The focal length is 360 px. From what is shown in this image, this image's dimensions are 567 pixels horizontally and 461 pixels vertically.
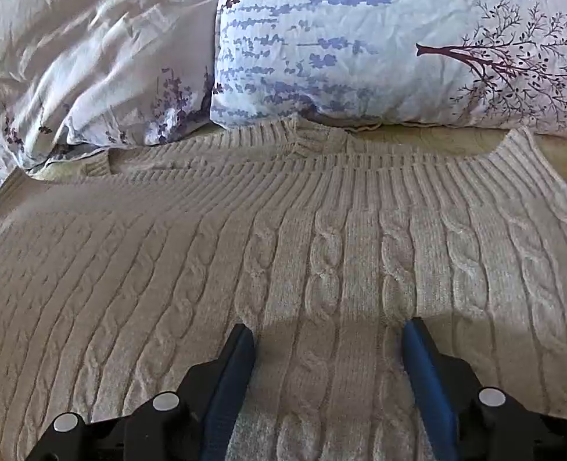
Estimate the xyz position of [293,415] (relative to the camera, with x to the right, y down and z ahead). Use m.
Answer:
(0.002, 0.055, 0.096)

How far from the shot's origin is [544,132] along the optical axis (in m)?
0.196

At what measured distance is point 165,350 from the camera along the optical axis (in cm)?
12.0

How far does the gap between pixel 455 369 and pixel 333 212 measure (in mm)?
94

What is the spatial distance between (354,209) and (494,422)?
0.113 metres

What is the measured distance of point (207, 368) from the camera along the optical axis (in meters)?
0.091

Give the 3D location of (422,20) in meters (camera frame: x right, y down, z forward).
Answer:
(0.078, -0.126, 0.174)

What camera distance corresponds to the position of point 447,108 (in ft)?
0.664

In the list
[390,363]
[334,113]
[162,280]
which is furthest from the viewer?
[334,113]

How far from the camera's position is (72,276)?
0.523 feet

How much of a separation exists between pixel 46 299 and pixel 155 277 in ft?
0.219

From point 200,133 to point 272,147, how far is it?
0.292 ft

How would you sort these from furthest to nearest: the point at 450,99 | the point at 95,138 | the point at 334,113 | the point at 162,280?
the point at 95,138 → the point at 334,113 → the point at 450,99 → the point at 162,280

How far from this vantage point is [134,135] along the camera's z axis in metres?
0.288

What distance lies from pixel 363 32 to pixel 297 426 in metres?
0.207

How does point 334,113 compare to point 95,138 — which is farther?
point 95,138

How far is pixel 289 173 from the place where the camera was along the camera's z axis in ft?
0.662

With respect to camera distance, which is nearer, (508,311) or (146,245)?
(508,311)

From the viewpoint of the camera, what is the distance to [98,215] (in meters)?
0.204

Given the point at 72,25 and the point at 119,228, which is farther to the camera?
the point at 72,25

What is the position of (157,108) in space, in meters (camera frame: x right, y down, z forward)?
(-0.106, -0.101, 0.274)

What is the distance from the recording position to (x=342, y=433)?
0.089 metres

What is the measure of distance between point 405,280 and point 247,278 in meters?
0.060
